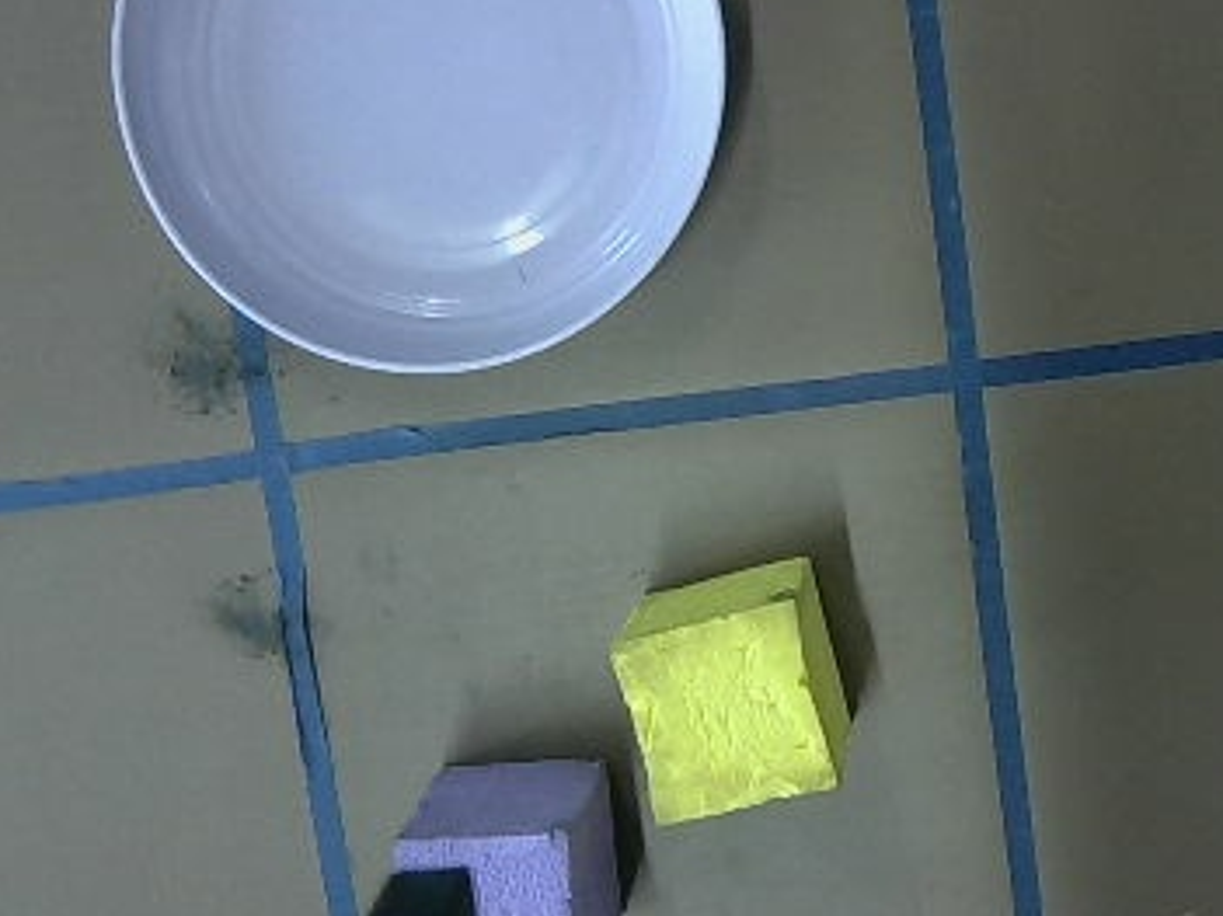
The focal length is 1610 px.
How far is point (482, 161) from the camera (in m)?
0.54
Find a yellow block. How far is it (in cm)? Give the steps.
Pixel: (733, 698)
Edge pixels: (703, 582), (759, 805)
Span in pixels = √((759 − 703)² + (805 − 582)²) = 230 px
Physical span ≈ 7.3 cm
Depth = focal length × physical span / span in pixels = 1610 × 7.3 / 230 = 51.1 cm
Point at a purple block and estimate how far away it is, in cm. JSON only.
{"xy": [520, 882], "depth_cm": 50.2}
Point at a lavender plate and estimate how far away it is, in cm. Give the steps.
Pixel: (419, 60)
Edge pixels: (109, 60), (729, 60)
Span in pixels = 729 − 109 = 620 px
Physical span ≈ 20.2 cm
Depth = focal length × physical span / span in pixels = 1610 × 20.2 / 620 = 52.5 cm
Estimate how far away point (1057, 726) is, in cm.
55.5
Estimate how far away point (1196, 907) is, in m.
0.56
